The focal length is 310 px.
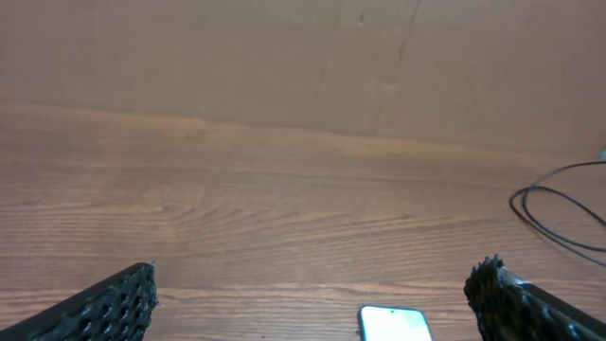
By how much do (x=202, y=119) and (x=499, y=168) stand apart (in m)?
0.649

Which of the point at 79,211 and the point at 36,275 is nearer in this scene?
the point at 36,275

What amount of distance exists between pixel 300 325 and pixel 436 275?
0.652 ft

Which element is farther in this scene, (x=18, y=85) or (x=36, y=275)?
(x=18, y=85)

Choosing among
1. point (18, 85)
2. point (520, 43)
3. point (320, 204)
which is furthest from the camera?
point (520, 43)

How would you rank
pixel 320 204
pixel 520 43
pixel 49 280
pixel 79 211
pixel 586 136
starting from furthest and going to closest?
pixel 586 136, pixel 520 43, pixel 320 204, pixel 79 211, pixel 49 280

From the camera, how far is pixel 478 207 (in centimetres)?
54.5

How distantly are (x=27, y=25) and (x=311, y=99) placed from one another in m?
0.488

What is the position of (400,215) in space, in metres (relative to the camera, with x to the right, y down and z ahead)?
(0.152, 0.070, 0.488)

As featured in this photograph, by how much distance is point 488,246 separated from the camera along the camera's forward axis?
466 mm

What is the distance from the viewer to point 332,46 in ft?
1.891

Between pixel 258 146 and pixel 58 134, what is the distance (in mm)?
323

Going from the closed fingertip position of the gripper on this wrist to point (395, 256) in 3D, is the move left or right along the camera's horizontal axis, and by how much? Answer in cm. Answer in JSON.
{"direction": "right", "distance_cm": 12.5}

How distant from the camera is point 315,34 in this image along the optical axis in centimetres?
56.0

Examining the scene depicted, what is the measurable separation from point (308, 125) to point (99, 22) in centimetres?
40.8

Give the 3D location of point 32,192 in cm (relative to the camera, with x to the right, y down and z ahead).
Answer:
(-34.7, 2.8, 39.0)

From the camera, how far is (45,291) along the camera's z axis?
0.973 feet

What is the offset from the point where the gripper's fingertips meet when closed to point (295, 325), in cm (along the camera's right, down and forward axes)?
(-0.7, 12.5, 22.0)

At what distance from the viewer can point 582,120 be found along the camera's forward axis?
76.5 centimetres

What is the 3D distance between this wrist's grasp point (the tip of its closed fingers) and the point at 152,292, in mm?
47

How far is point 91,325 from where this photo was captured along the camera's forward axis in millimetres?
70

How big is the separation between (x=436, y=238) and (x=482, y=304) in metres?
0.408

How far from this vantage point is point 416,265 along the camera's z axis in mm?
410

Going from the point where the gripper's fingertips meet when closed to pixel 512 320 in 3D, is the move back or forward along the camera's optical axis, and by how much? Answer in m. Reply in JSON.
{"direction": "back", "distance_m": 0.021}

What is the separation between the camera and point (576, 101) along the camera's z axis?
2.392ft

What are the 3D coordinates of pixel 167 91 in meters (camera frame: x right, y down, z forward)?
(-0.259, -0.151, 0.580)

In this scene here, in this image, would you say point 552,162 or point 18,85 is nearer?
point 18,85
